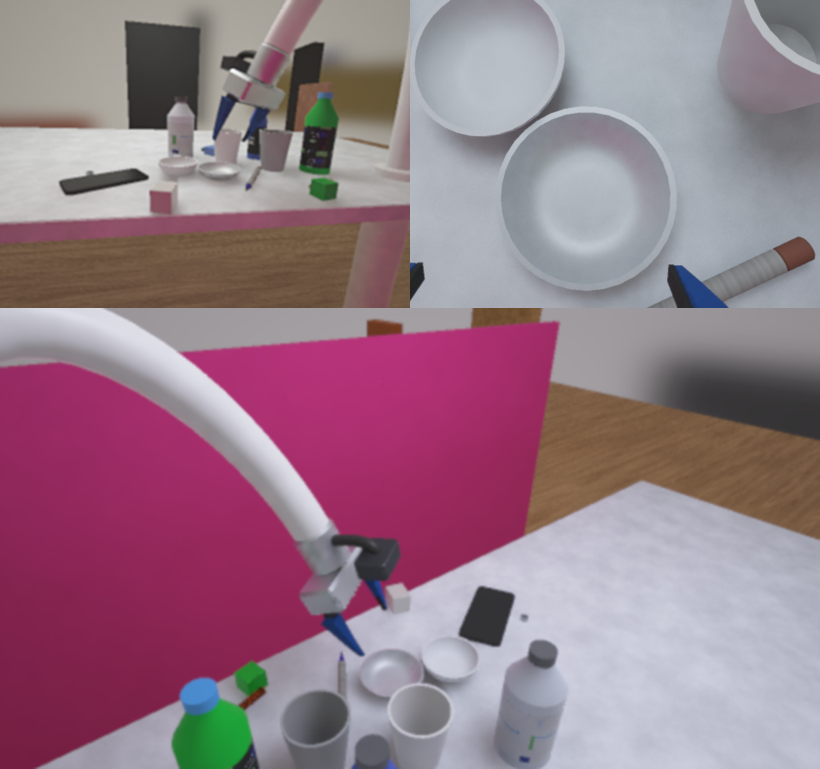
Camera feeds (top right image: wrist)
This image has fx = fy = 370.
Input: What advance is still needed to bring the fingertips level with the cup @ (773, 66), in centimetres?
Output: 2.8 cm
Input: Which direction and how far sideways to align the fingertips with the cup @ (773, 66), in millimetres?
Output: 79 mm right
